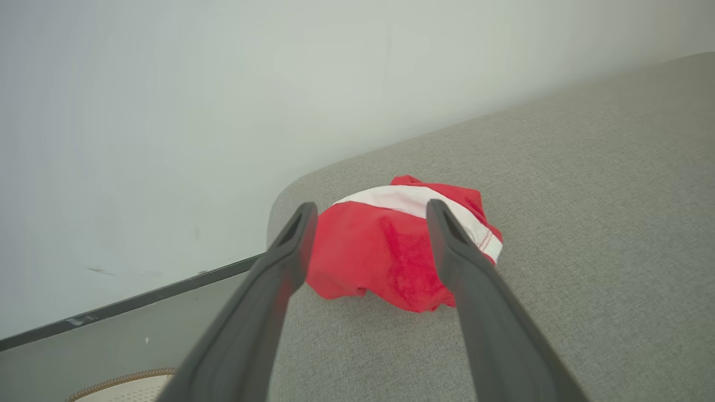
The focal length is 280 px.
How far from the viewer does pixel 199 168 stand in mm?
564

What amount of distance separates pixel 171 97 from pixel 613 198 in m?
0.611

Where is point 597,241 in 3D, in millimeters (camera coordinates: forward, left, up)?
(223, -196, -35)

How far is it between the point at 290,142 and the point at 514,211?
433 mm

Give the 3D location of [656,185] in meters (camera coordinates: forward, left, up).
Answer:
(0.242, -0.272, 0.013)

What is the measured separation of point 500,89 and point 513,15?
133 mm

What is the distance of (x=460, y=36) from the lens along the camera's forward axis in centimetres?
46.0

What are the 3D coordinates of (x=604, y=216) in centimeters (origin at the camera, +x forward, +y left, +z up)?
(23.5, -21.3, -1.6)

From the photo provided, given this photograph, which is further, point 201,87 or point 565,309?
point 201,87

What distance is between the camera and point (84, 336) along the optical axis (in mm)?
694

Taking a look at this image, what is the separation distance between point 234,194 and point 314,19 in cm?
40.7

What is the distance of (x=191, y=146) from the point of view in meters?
0.526

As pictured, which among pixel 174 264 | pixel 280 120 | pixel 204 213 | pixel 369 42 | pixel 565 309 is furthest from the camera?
pixel 174 264

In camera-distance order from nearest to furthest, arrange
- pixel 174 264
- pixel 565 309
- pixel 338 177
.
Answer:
pixel 565 309 < pixel 338 177 < pixel 174 264

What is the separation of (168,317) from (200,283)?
0.347 feet

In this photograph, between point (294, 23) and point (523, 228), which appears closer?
point (523, 228)

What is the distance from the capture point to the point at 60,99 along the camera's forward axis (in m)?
0.421

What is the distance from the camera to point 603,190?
252 mm

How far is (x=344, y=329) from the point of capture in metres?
0.237

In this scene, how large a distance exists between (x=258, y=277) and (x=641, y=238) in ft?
0.955

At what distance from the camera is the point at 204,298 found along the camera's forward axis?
0.704 metres

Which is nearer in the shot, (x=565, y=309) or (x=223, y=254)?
(x=565, y=309)

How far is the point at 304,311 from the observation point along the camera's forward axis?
0.265m
